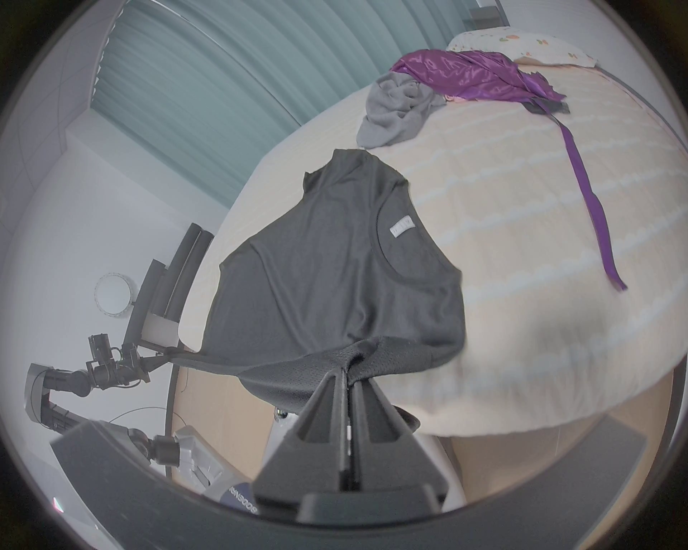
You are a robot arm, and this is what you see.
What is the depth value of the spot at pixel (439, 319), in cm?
About 16 centimeters
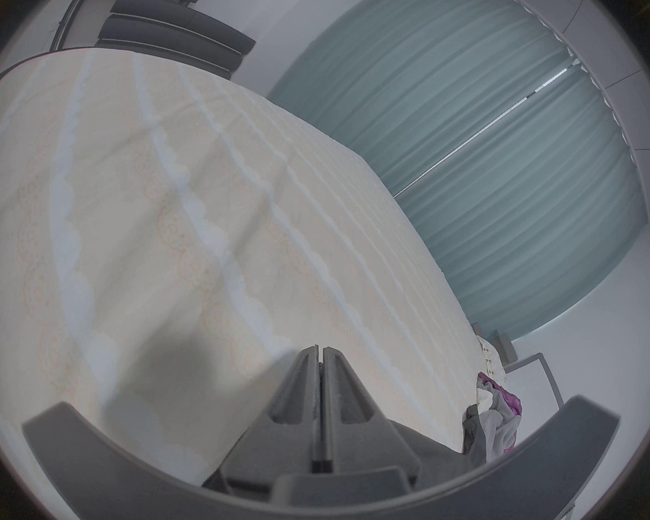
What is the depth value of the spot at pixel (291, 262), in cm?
About 15 centimeters
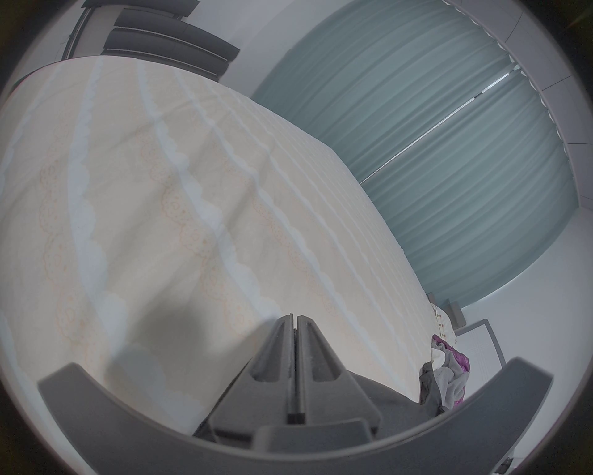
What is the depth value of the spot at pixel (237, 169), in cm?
About 16 centimeters
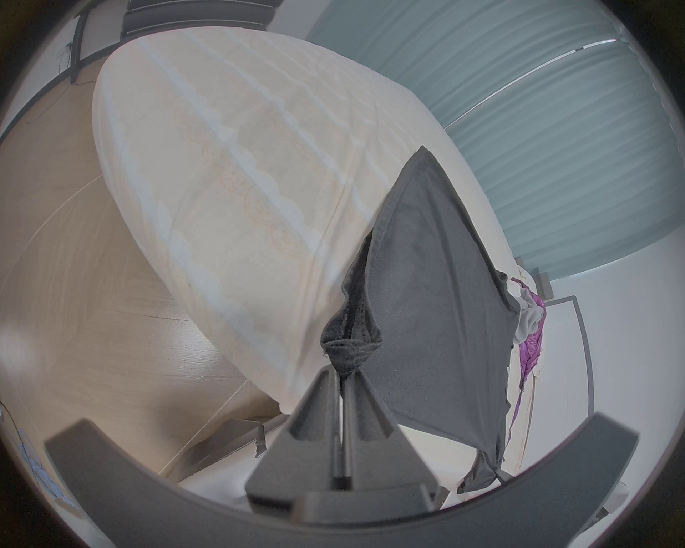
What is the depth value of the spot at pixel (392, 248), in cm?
About 18 centimeters
